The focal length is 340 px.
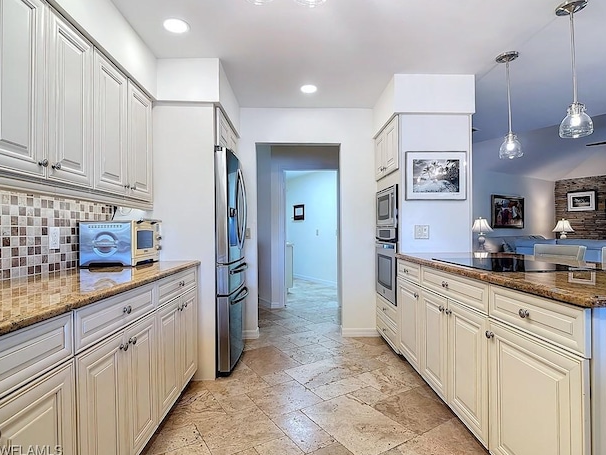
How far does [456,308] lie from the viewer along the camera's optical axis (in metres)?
1.86

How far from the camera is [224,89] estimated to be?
276cm

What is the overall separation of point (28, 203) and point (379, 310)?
2902 mm

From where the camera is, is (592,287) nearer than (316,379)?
Yes

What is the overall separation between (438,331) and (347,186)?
73.8 inches

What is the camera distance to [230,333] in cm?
262

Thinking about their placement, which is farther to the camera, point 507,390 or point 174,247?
point 174,247

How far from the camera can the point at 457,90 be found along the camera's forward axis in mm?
2879

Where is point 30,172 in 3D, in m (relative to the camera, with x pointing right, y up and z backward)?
(-1.12, 0.23, -1.39)

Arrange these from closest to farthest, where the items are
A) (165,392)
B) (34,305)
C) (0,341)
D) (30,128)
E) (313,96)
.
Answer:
(0,341)
(34,305)
(30,128)
(165,392)
(313,96)

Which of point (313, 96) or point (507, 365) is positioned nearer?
point (507, 365)

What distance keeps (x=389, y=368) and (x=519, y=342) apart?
1.52m

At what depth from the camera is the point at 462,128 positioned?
2.92 meters

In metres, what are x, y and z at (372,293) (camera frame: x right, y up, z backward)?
(0.74, -0.70, -3.56)

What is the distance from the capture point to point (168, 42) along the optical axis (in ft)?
7.55

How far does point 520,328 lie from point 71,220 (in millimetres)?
2387

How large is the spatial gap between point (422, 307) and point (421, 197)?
102 cm

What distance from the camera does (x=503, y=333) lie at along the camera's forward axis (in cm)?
145

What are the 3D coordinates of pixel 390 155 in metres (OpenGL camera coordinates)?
(0.81, 0.66, -3.08)

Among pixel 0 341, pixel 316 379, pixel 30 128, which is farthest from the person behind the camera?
pixel 316 379

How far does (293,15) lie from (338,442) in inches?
95.8

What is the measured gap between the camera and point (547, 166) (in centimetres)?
798

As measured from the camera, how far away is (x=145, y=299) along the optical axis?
164 centimetres
